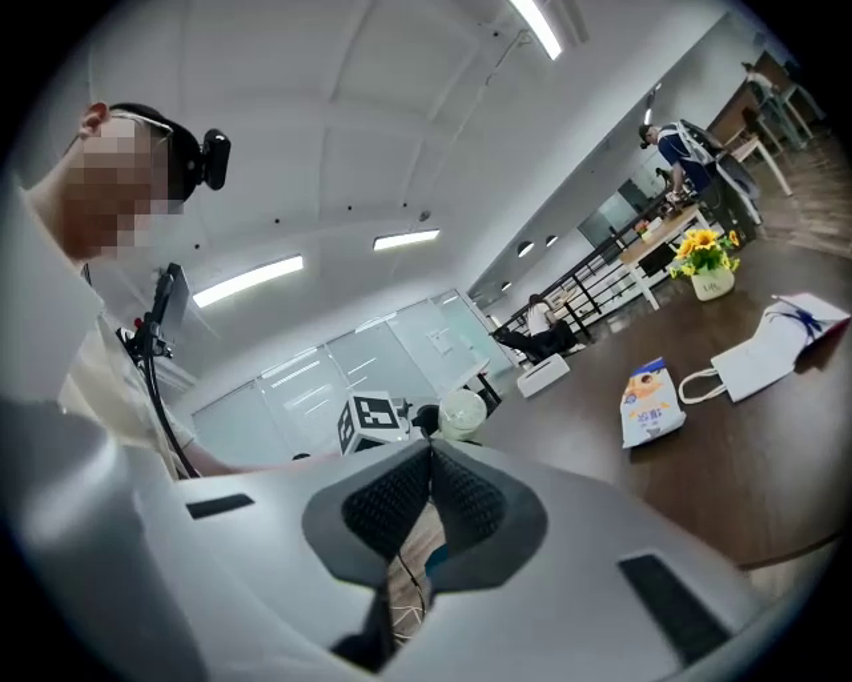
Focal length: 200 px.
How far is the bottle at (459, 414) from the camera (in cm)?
26.8
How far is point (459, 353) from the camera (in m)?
3.959
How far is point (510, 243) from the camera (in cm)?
360.0
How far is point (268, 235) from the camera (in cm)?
211.6
